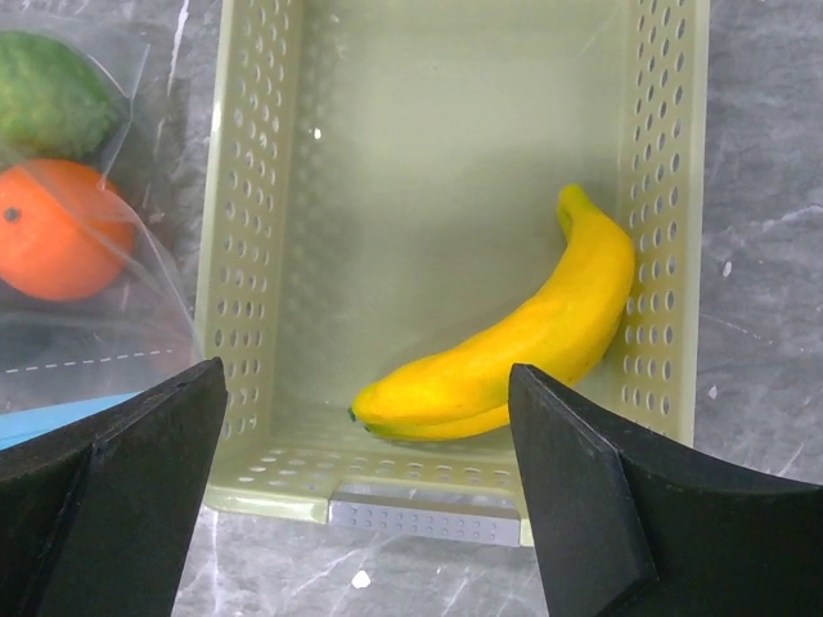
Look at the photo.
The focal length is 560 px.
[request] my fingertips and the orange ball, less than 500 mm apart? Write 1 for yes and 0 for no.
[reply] 1
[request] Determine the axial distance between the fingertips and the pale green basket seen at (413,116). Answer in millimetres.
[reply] About 211 mm, forward only.
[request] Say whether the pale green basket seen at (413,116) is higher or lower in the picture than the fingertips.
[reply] In the picture, the pale green basket seen at (413,116) appears higher than the fingertips.
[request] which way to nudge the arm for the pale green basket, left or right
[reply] Right, that's it.
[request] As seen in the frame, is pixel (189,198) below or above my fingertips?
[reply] In the frame, pixel (189,198) is above the fingertips.
